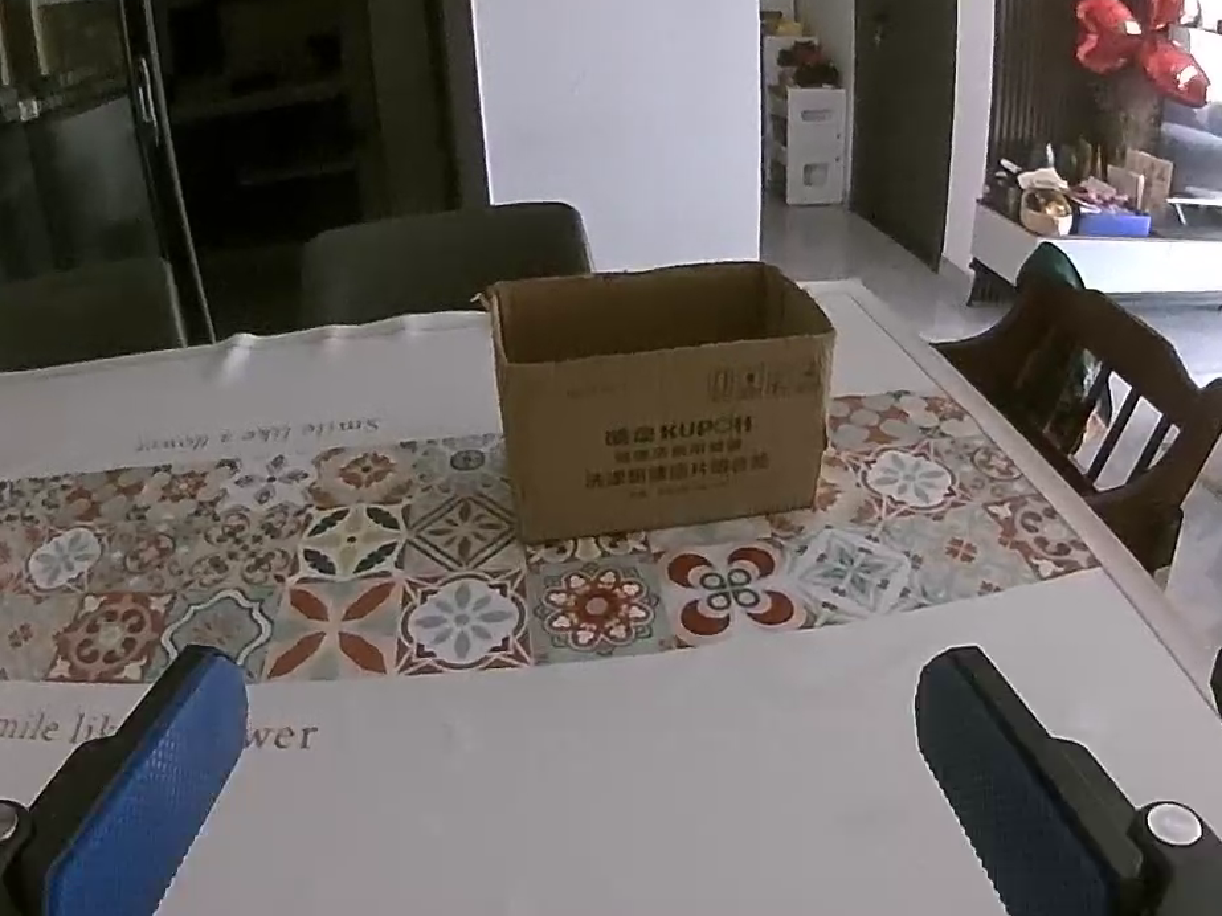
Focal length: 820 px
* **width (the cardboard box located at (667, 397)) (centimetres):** 22.4
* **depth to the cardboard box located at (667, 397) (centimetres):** 53.4
